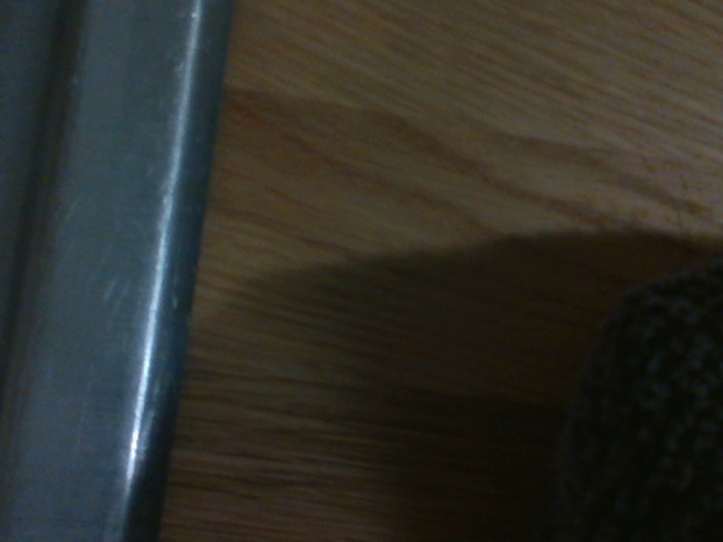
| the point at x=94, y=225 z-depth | 14.4 centimeters |
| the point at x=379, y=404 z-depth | 15.7 centimeters |
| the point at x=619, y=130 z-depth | 16.9 centimeters |
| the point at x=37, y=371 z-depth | 14.1 centimeters |
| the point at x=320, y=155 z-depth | 15.9 centimeters |
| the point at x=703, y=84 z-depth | 17.3 centimeters |
